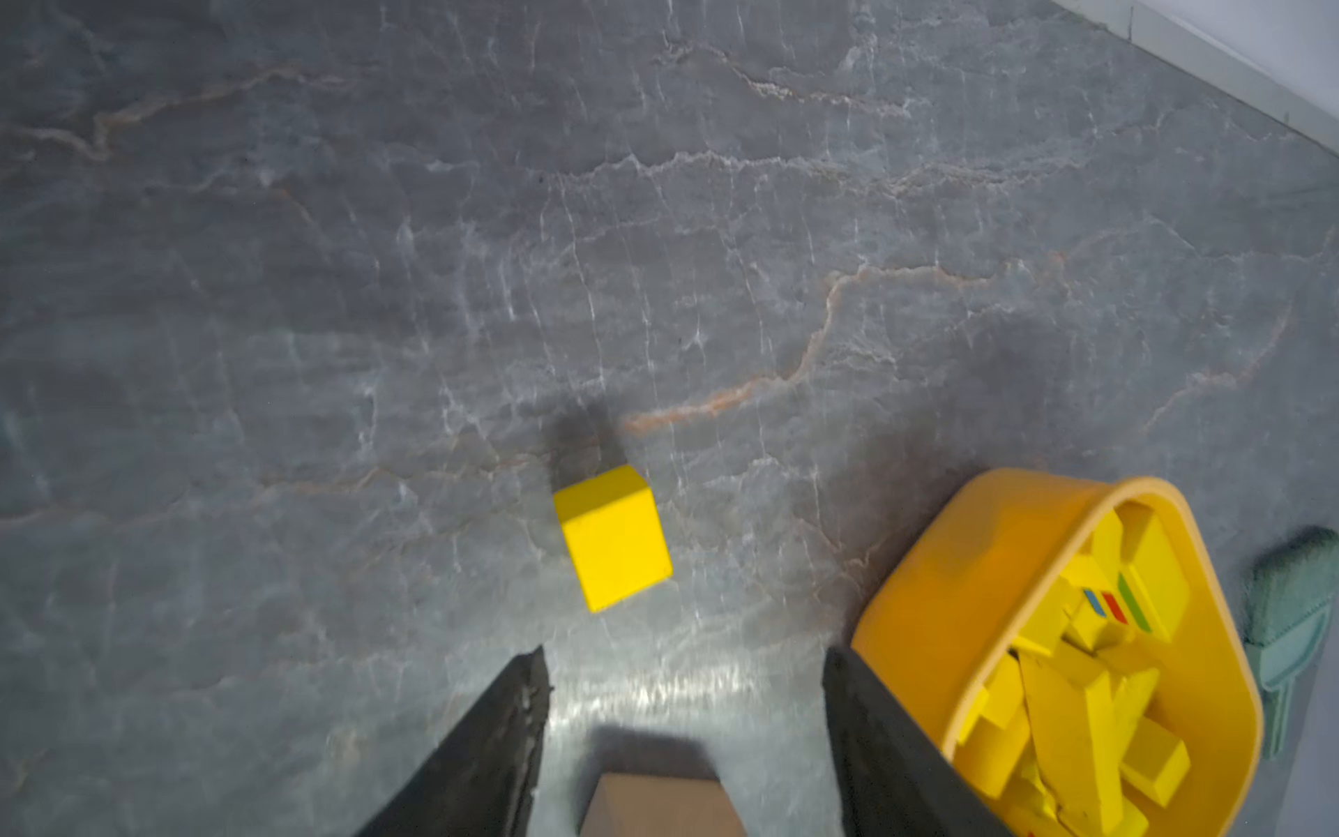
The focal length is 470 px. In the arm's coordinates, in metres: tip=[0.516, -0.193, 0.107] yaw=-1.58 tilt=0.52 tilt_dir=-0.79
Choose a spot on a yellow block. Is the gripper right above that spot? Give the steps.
Yellow block: at (607, 507)
Going straight down, the gripper lands at: (608, 565)
Offset right in the picture ≈ 0.000 m
Offset up in the picture ≈ 0.017 m
Picture right, in the arm's axes = (cos(yaw), sin(yaw)) = (cos(-1.58), sin(-1.58)) = (-0.009, -1.000)
Picture up, in the arm's axes = (-sin(yaw), cos(yaw)) = (1.000, -0.009)
Move = offset right * picture right + offset up * picture up = 0.000 * (-0.009, -1.000) + 0.017 * (1.000, -0.009) = (0.017, 0.000) m
Target = tip + move = (0.516, -0.193) + (0.017, 0.000) = (0.533, -0.193) m
Distance to move = sqrt(0.017^2 + 0.000^2) = 0.017 m
Lined up (within 0.02 m)? 0.017 < 0.02, so yes
